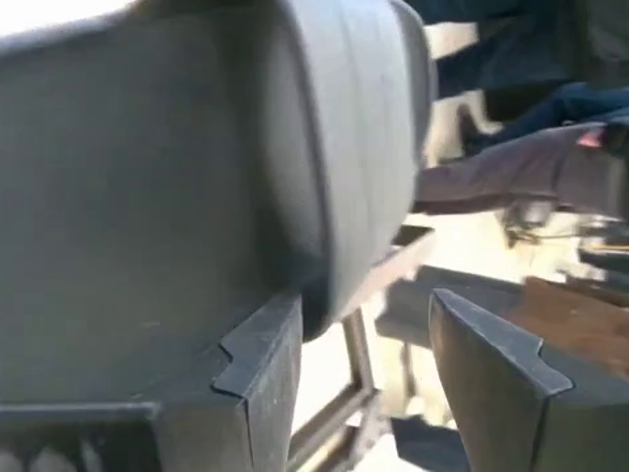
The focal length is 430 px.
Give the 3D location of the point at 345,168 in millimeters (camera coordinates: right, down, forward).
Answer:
(8, -18, 113)

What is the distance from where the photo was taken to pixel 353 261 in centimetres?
12.3

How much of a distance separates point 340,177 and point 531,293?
142.9cm

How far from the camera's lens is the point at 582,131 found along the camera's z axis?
1.166 meters

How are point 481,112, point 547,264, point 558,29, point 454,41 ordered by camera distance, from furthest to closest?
point 547,264, point 481,112, point 454,41, point 558,29

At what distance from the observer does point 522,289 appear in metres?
1.390

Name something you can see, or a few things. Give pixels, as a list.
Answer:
- slide [181,171]

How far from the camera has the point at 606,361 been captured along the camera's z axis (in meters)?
1.109

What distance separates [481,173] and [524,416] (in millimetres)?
1444

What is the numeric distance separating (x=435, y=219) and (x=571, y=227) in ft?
6.071

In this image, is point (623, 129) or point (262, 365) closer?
point (262, 365)

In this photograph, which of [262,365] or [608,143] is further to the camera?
[608,143]

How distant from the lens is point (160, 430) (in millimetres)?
35

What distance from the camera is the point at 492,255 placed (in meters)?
2.637

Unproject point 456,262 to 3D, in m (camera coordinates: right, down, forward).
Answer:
(0.791, 0.148, 2.328)

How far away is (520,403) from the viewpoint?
2.60 inches

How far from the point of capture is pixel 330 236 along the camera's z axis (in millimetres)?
116

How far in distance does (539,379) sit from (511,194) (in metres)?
1.446
